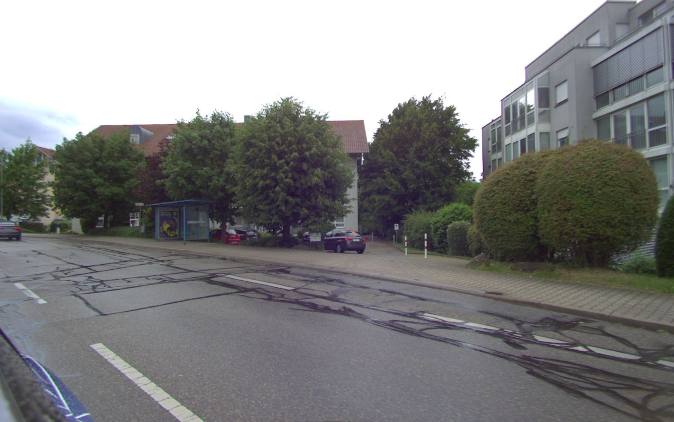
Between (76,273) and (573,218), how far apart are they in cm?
1412

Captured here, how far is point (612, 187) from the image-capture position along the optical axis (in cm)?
773

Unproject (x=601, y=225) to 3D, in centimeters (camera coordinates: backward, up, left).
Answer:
(-776, -34, -598)

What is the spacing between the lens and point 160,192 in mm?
23905

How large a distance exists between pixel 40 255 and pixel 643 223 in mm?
23515

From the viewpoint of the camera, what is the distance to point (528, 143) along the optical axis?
22787 mm

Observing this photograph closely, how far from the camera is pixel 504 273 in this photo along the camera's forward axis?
948cm

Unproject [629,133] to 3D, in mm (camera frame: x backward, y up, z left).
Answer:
(-17282, 3639, -14720)

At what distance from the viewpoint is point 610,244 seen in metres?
8.18

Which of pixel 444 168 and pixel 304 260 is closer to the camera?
pixel 304 260

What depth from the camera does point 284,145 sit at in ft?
52.7

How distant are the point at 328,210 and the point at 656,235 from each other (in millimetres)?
11584

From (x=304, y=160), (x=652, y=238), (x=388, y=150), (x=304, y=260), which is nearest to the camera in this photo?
(x=652, y=238)

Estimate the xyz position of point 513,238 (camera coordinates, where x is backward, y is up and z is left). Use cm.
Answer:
(-949, -75, -493)

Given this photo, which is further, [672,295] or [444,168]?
[444,168]

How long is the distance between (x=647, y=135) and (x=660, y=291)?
1694cm

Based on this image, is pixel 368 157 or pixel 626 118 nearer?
pixel 626 118

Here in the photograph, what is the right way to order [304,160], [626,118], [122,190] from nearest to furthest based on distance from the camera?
[304,160] < [626,118] < [122,190]

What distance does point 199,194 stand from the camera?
2021cm

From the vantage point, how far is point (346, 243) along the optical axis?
20.9 metres

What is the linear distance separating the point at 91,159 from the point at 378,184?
24314mm

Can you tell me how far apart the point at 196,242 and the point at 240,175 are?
7.14 meters

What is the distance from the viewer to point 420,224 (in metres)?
24.6
